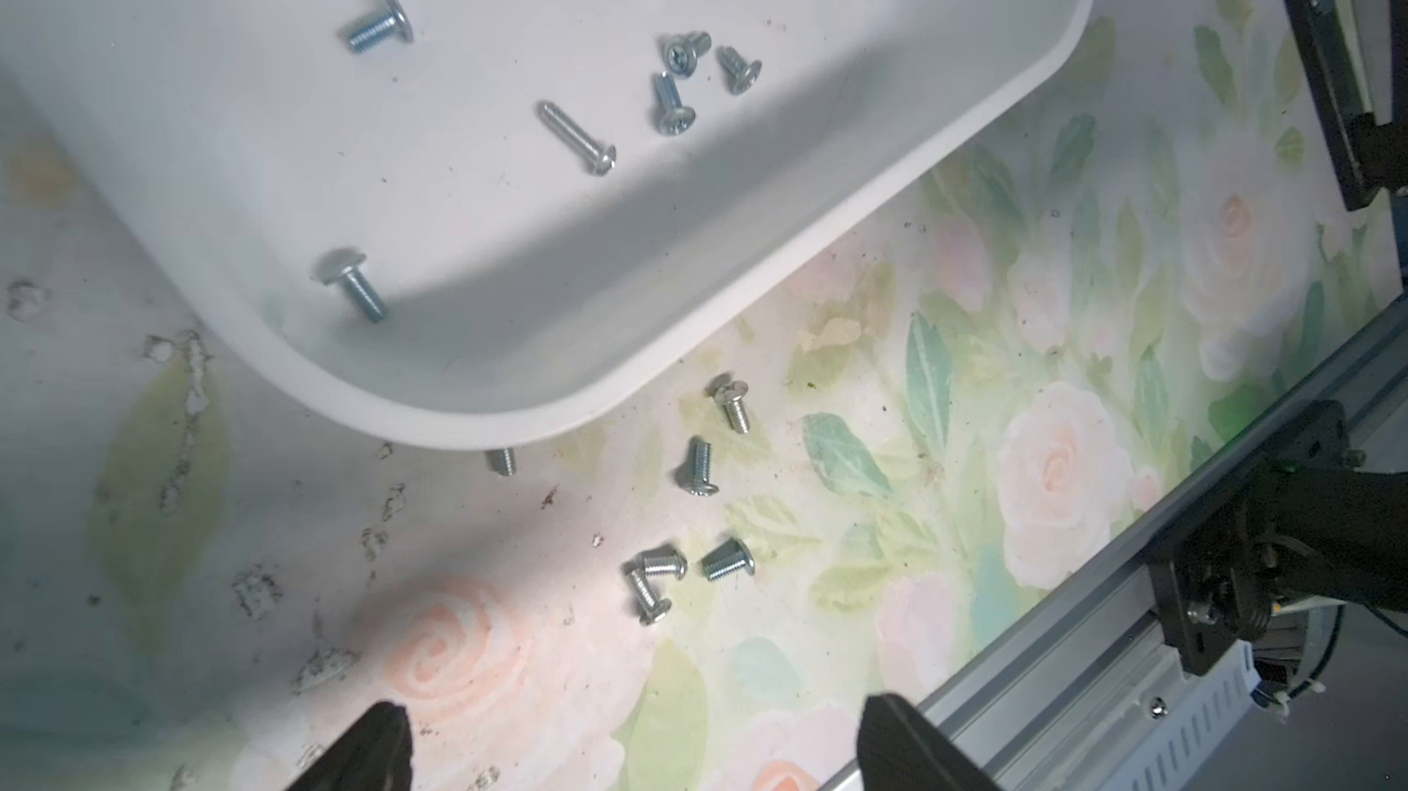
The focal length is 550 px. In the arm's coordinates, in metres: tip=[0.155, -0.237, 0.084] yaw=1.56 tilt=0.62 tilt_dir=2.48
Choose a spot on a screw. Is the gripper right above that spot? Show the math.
Screw: pixel (602, 153)
Going straight down, the gripper lands at: (539, 574)
Offset right in the picture ≈ 0.017 m
Offset up in the picture ≈ 0.117 m
Picture right, in the arm's axes = (cos(yaw), sin(yaw)) = (cos(1.56), sin(1.56)) = (0.011, 1.000)
Picture up, in the arm's axes = (-sin(yaw), cos(yaw)) = (-1.000, 0.011)
Move = offset right × picture right + offset up × picture up = 0.017 × (0.011, 1.000) + 0.117 × (-1.000, 0.011) = (-0.117, 0.018) m
Goal = tip + move = (0.155, -0.237) + (-0.117, 0.018) = (0.038, -0.219) m
Length of the move = √((-0.117)² + 0.018²) = 0.118 m
Lined up (within 0.02 m)? 0.118 ≥ 0.02, so no
